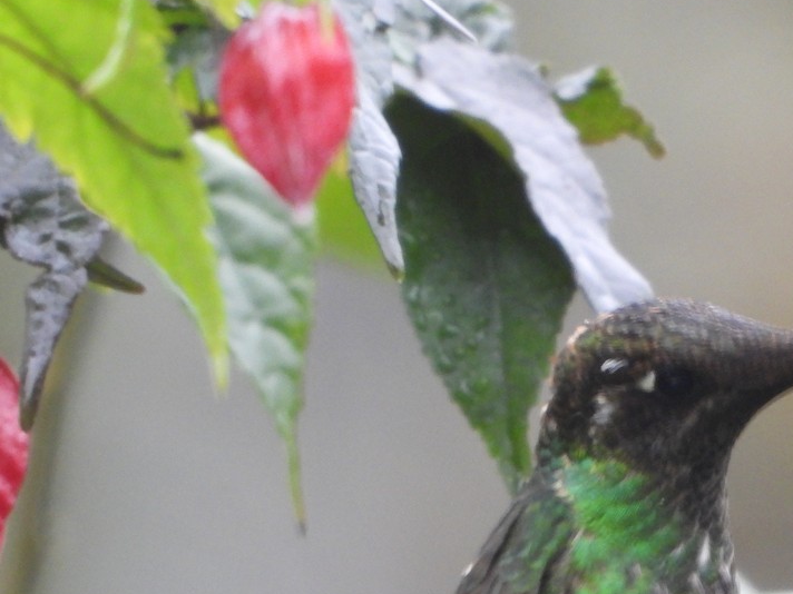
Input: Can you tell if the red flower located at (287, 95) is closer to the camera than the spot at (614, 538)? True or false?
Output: true
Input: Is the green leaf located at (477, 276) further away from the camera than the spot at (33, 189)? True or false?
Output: true
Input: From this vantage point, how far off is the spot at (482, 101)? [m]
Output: approx. 0.402 m
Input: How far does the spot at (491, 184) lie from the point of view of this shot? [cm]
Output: approx. 41.1 cm
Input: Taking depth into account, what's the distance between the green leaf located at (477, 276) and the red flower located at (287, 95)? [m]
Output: approx. 0.087 m
